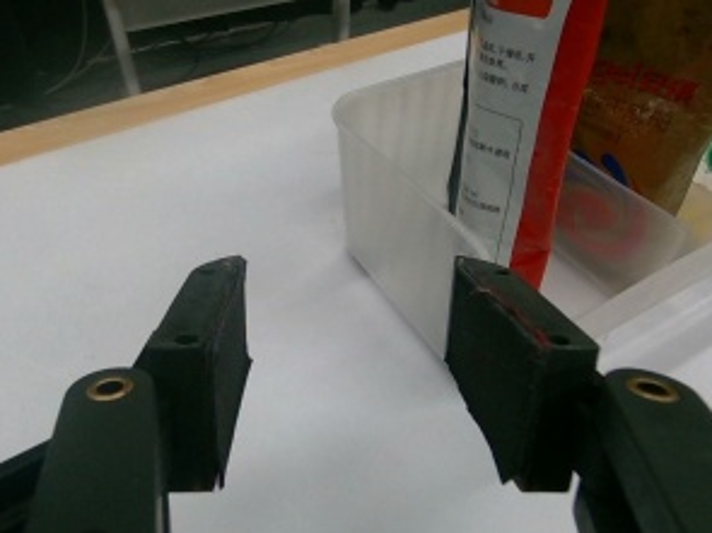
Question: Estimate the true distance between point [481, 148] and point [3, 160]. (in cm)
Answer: 39.2 cm

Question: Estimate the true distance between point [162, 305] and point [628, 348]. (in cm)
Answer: 24.5 cm

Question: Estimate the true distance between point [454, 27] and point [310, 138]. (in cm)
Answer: 28.7 cm

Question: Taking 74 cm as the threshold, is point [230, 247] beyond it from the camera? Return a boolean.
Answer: false

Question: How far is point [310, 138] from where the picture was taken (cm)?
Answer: 39.8 cm

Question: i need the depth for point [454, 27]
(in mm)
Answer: 587 mm

